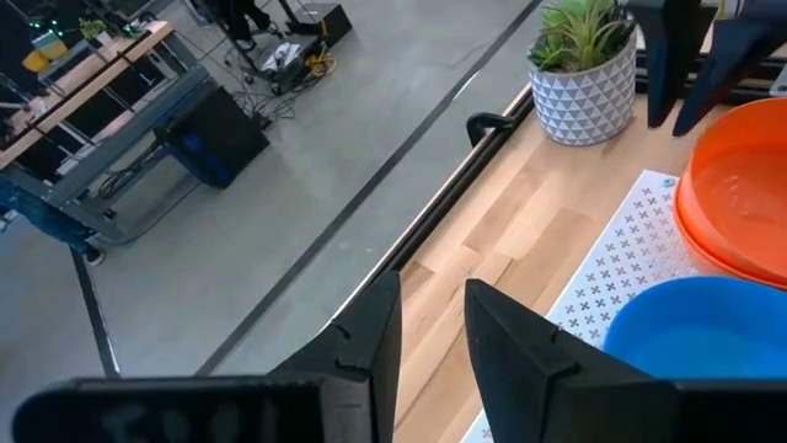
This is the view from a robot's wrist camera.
How far in front of the end effector tip, along its axis, is the white perforated board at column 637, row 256?
Answer: around 189 mm
gap between jaw tips and the blue bowl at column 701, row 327?
Answer: around 234 mm
Before grasping the white perforated board, should you move the gripper right?
Answer: yes
